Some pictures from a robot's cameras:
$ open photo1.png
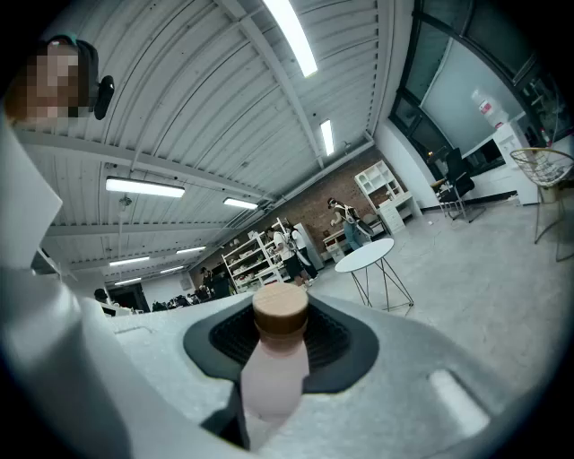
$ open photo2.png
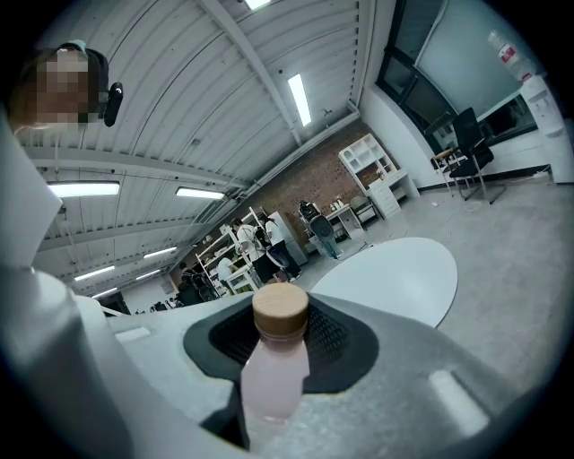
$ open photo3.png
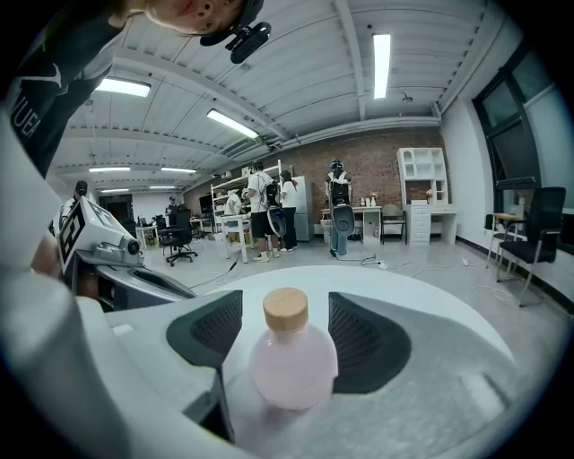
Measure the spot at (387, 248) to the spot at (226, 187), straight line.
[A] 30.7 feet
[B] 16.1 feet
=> B
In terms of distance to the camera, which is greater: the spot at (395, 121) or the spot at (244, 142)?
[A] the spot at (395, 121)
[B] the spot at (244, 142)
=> B
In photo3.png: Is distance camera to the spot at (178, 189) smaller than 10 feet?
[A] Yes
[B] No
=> B
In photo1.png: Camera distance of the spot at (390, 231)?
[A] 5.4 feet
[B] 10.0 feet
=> B
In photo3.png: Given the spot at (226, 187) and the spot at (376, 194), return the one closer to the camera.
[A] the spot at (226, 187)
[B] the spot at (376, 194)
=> B
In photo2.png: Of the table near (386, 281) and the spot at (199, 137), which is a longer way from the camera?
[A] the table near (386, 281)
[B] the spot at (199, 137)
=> B
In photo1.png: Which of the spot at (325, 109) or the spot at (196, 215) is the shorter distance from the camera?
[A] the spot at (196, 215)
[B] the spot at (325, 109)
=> B
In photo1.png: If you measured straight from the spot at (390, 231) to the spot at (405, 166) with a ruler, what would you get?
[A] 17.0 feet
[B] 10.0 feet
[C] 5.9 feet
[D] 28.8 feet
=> C
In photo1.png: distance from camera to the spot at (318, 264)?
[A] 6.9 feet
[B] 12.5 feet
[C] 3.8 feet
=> B
